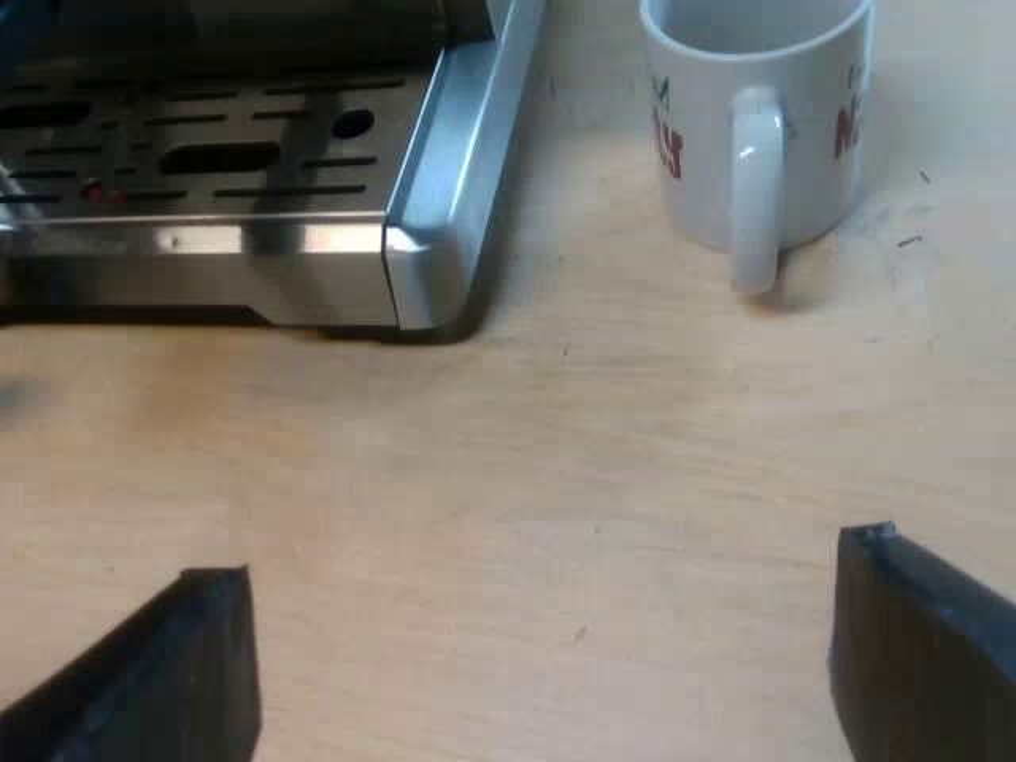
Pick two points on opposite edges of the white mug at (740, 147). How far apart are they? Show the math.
Real span ≈ 7.8 cm
Edge pixels: (656, 147), (862, 147)
Span in the image = 862 - 656 = 206 px
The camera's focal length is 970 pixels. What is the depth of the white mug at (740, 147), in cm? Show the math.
Distance = focal length · real span / span in the image = 970 · 7.8 / 206 = 36.7 cm
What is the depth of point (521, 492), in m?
0.351
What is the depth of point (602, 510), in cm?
34.1
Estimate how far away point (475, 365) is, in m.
0.391
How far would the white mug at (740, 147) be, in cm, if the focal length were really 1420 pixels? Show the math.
Distance = focal length · real span / span in the image = 1420 · 7.8 / 206 = 53.8 cm
